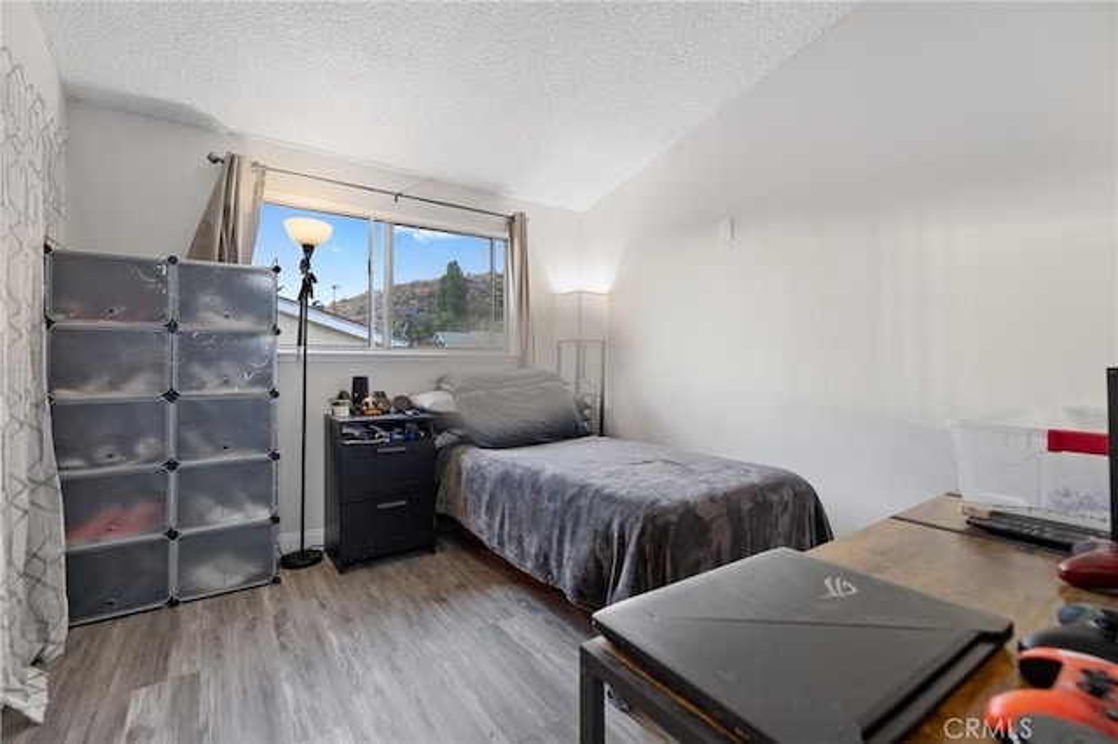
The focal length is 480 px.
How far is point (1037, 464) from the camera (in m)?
1.17
